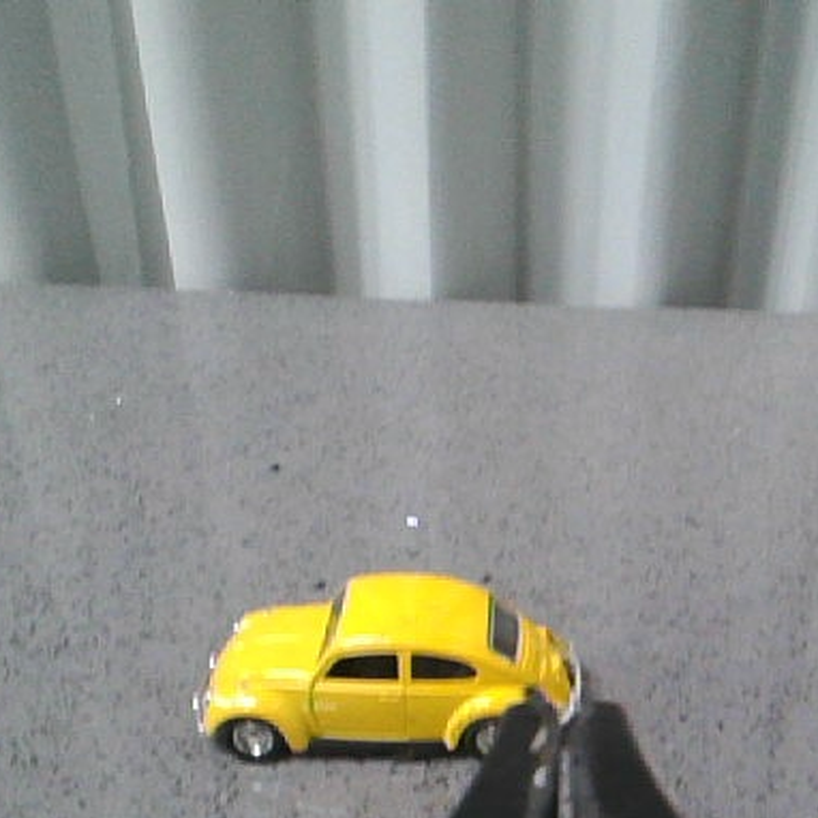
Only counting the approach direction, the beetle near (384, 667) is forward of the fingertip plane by 16 cm.
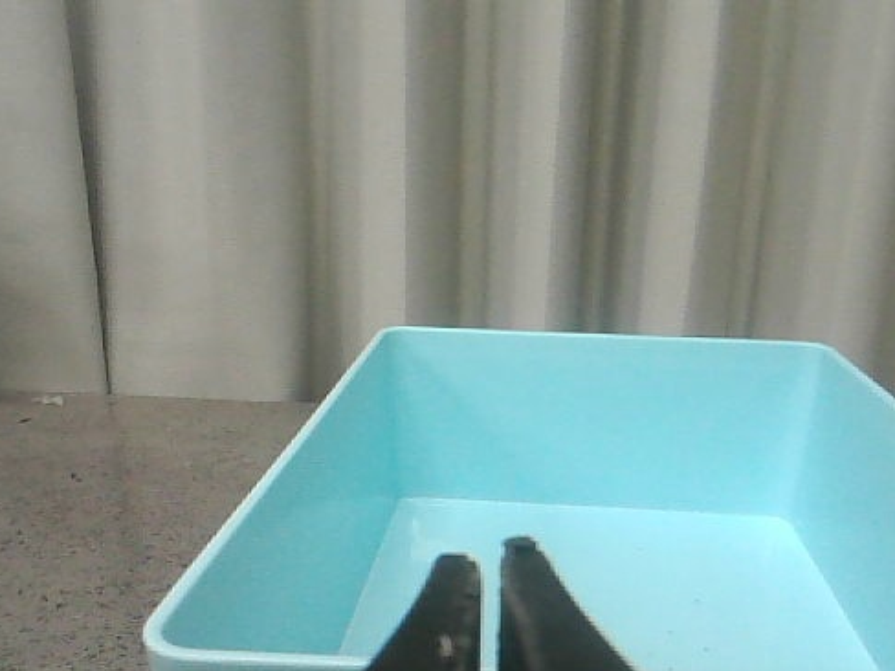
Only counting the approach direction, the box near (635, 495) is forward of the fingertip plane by 34 cm.
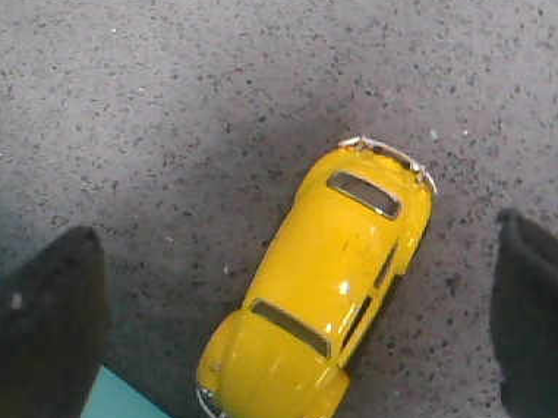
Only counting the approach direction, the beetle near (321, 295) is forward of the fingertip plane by 9 cm.
